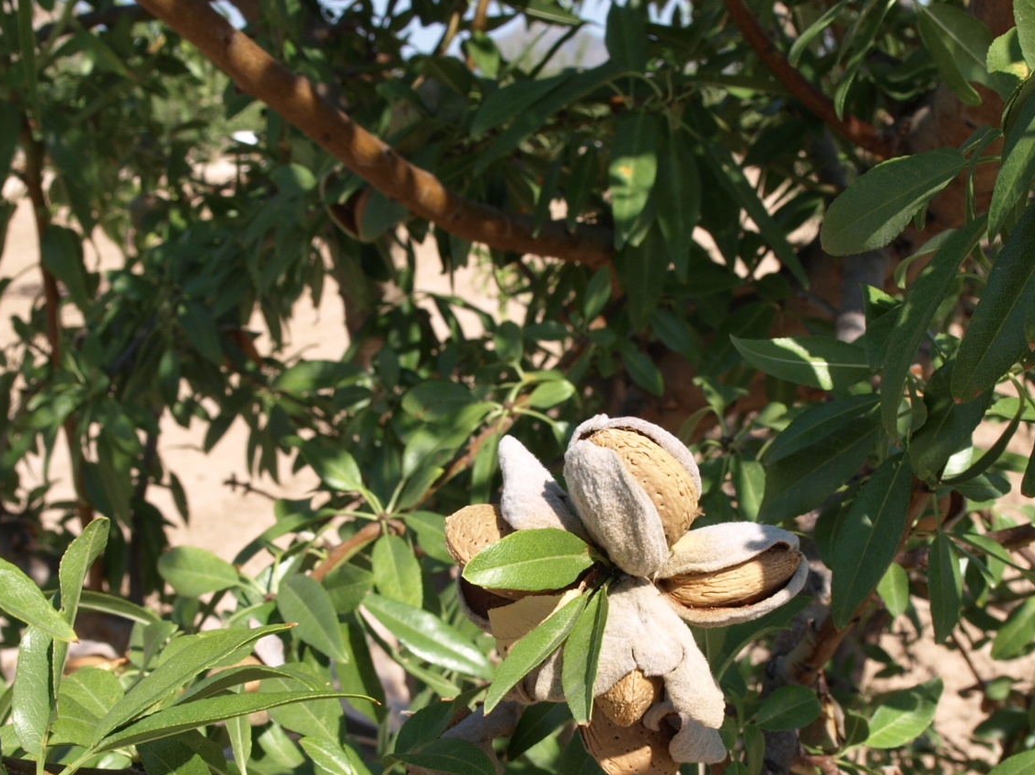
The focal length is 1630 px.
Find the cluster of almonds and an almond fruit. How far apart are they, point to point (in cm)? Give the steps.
Cluster of almonds: pixel (639, 598), depth ≈ 37.8 cm
Almond fruit: pixel (736, 580), depth ≈ 38.3 cm
Offset in the image plane ≈ 2.3 cm
Depth offset = 38.3 − 37.8 = 0.5 cm
Straight-line distance = √(offset in the image plane² + depth offset²) = √(2.3² + 0.5²) = 2.4 cm
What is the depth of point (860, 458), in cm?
48.8
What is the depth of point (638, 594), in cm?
37.8
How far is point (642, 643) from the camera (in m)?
0.373
